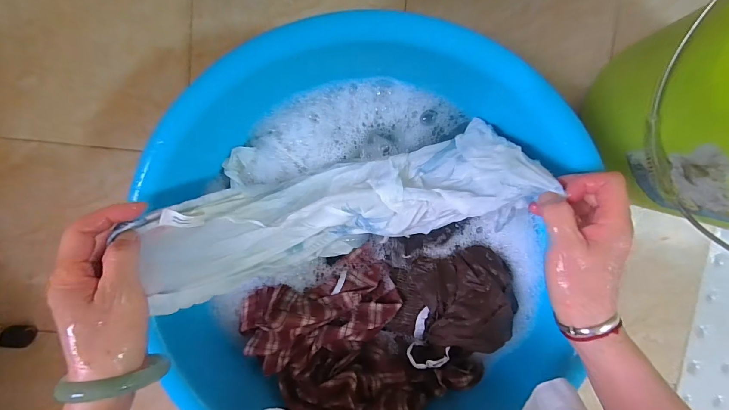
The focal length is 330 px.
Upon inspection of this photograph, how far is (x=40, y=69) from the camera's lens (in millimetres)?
470

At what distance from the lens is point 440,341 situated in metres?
0.38

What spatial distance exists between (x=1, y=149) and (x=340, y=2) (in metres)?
0.54

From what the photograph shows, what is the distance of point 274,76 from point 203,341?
0.31m

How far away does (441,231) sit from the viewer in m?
0.42

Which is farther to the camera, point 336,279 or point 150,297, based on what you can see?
point 336,279

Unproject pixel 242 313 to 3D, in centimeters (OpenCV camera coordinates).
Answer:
(-15.4, 13.7, 41.5)

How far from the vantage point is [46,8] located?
45.7cm

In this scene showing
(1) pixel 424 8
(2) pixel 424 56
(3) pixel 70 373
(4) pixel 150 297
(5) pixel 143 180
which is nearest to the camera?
(3) pixel 70 373

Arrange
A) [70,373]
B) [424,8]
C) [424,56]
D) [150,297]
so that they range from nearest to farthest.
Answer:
[70,373]
[150,297]
[424,56]
[424,8]

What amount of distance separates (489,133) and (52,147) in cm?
60.9

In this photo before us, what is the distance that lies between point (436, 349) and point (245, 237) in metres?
0.26

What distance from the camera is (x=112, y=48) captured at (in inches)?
18.46

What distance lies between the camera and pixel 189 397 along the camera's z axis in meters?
0.35

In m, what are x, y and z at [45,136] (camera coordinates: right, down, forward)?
(-0.468, -0.100, 0.481)

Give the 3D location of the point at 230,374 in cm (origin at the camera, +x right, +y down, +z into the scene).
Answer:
(-15.8, 20.1, 38.9)

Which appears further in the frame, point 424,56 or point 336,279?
point 336,279

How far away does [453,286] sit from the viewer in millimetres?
402

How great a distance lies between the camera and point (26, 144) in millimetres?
482

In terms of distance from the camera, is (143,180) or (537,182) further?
(143,180)

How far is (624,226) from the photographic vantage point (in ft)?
0.83

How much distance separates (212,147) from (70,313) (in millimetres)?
210

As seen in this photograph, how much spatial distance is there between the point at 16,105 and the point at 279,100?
0.42 metres
